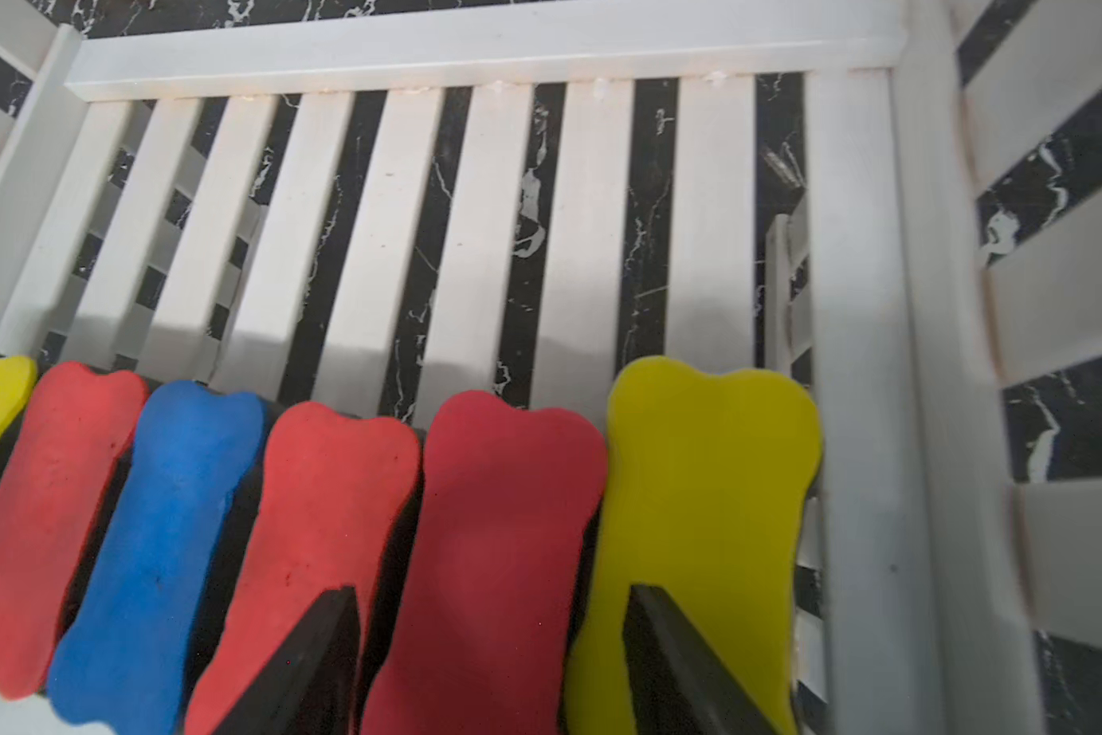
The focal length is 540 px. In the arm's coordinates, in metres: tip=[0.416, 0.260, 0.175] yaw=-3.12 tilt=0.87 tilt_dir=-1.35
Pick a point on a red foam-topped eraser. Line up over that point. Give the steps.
Red foam-topped eraser: pixel (496, 487)
Going straight down, the gripper lands at: (499, 613)
Error right in the image ≈ -0.001 m
Error up in the image ≈ 0.021 m
Image right, in the arm's axes = (cos(yaw), sin(yaw)) = (cos(-3.12), sin(-3.12)) = (-1.000, -0.022)
Image up, in the arm's axes = (-sin(yaw), cos(yaw)) = (0.022, -1.000)
Move = error right × image right + error up × image up = -0.001 × (-1.000, -0.022) + 0.021 × (0.022, -1.000) = (0.001, -0.021) m
Target = tip + move = (0.416, 0.260) + (0.001, -0.021) = (0.417, 0.239) m
Length of the move = √(0.001² + (-0.021)²) = 0.021 m
Lined up already (within 0.02 m)? 0.021 ≥ 0.02, so no
